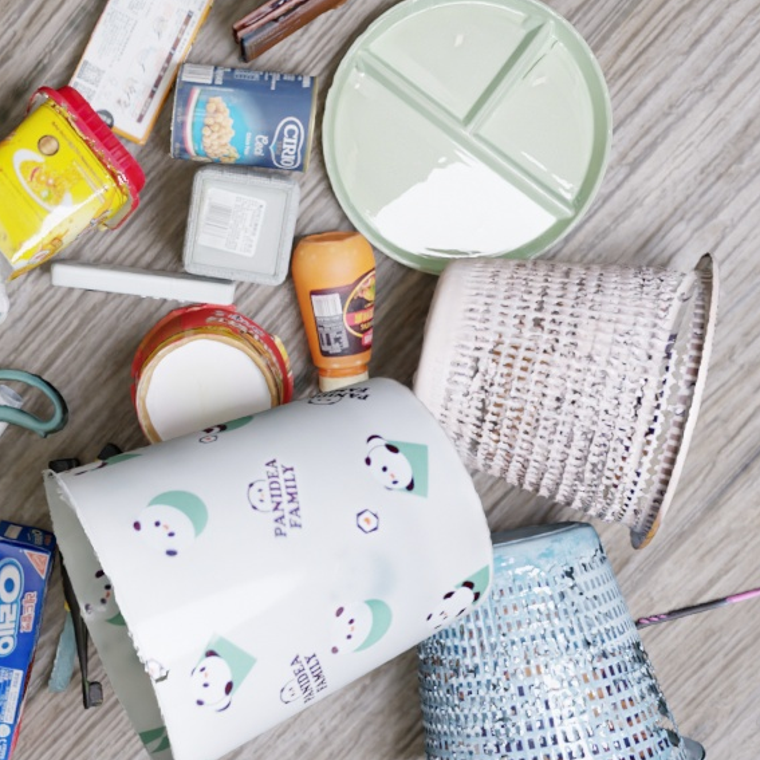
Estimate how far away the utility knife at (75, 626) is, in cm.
106.2
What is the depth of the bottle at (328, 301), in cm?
100.3
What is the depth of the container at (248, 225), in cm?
96.3
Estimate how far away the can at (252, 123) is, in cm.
96.9
